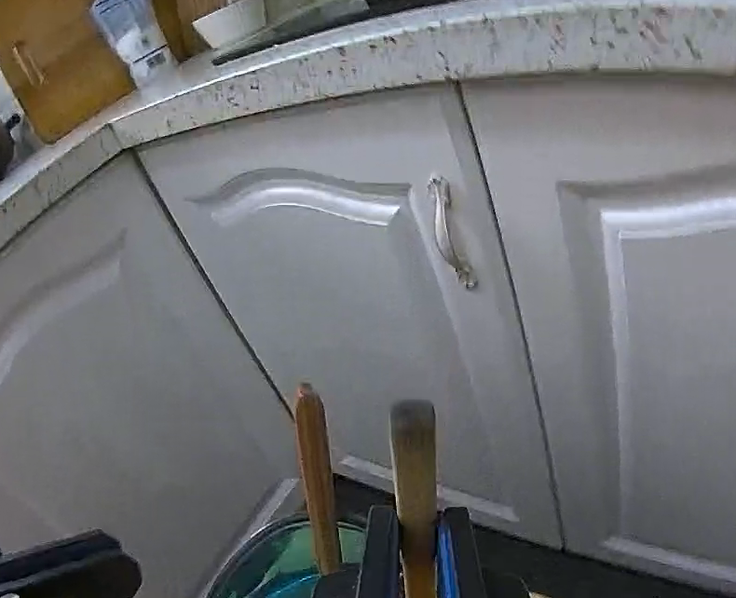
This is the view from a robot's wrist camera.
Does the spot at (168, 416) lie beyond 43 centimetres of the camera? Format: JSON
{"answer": true}
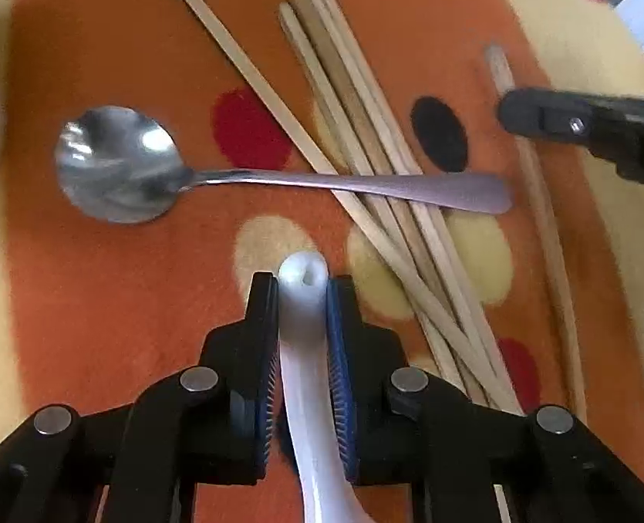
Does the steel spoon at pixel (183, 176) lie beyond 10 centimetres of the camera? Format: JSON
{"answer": true}
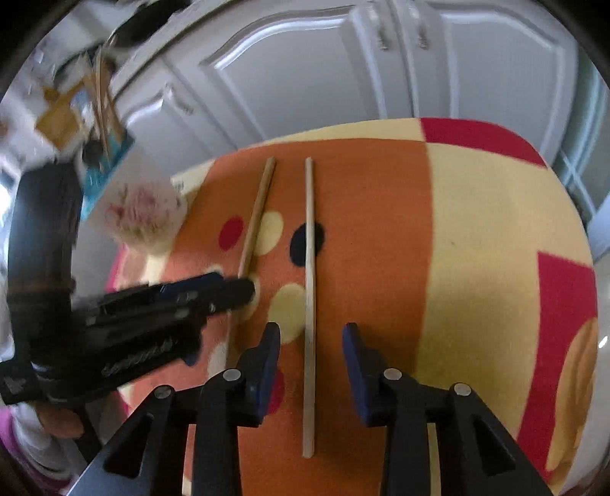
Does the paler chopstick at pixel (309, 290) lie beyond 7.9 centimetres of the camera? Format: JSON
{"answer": true}
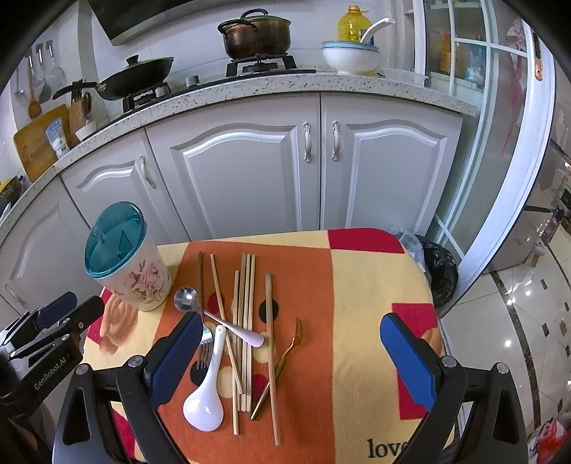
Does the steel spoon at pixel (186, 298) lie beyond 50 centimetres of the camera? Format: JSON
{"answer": false}
